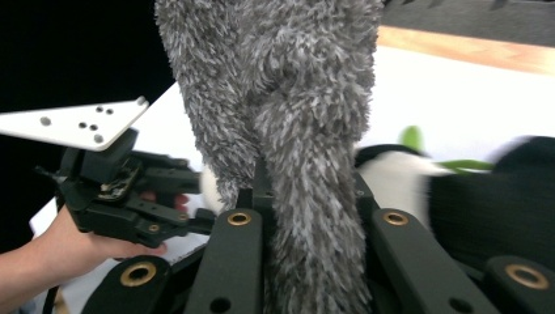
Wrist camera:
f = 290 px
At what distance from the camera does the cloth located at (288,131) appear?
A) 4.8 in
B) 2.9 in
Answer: B
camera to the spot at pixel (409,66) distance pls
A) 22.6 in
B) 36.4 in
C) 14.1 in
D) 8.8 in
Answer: C
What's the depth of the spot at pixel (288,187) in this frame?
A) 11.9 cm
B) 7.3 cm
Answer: B
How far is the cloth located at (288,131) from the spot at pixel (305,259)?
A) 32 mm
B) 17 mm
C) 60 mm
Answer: A
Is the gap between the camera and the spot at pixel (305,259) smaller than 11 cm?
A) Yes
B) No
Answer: A
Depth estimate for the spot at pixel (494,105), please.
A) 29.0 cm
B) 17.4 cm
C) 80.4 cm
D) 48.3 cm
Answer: A
